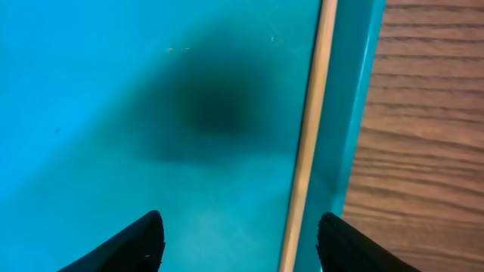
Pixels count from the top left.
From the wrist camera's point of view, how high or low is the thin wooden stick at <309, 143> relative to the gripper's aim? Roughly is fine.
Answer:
up by 0.02 m
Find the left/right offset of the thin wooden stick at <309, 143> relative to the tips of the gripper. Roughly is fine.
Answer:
right by 0.03 m
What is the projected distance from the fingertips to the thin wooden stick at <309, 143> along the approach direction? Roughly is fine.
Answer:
0.03 m
